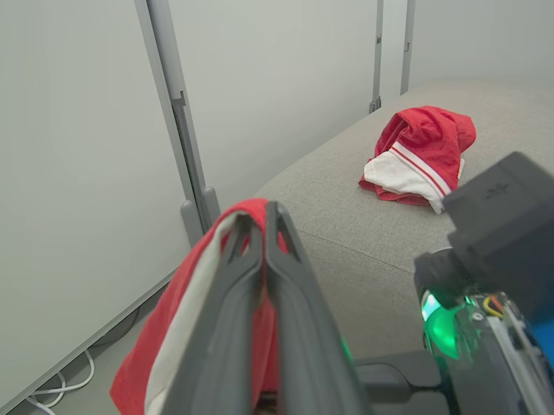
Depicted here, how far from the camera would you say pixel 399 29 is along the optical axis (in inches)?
52.91

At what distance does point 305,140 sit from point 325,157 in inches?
20.86

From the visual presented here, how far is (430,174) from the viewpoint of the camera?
46.6 cm

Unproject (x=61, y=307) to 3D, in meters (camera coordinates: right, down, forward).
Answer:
(-0.425, 0.197, 0.639)

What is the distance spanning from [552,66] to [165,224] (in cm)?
134.9

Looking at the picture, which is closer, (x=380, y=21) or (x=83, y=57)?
(x=83, y=57)

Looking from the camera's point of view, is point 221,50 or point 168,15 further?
point 221,50

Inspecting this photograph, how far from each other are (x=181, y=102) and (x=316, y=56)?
58.3 cm

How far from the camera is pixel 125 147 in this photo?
0.66m

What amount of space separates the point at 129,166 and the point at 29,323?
1.139ft

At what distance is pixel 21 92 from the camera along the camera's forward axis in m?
0.49

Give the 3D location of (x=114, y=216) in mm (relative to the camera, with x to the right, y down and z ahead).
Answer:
(-342, 20, 683)

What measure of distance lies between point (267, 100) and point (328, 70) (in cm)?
36.0

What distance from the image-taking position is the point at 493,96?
906 mm

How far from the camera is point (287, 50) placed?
97.8 cm

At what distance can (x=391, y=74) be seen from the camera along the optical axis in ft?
4.81

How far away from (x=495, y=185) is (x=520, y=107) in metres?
0.93

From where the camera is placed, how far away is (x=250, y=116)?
93.3 cm

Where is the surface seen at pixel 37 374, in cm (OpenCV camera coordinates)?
(-46.8, 32.9, 63.0)

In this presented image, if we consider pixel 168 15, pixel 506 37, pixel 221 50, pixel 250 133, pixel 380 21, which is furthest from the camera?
pixel 380 21

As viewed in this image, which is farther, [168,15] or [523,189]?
[168,15]

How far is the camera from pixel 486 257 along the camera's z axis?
87mm

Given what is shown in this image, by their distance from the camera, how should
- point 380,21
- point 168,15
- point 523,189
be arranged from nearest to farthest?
point 523,189 → point 168,15 → point 380,21
